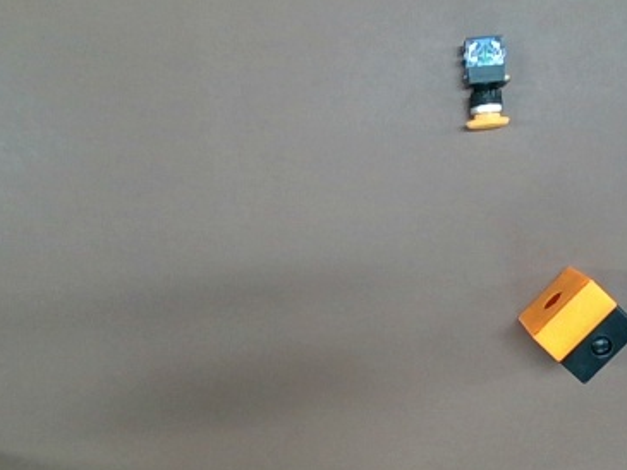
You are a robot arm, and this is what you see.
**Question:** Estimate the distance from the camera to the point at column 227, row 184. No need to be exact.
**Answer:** Approximately 65 cm

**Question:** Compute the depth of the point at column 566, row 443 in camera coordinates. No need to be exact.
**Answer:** Approximately 64 cm

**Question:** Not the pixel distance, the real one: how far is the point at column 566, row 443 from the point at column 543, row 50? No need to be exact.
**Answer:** Approximately 38 cm

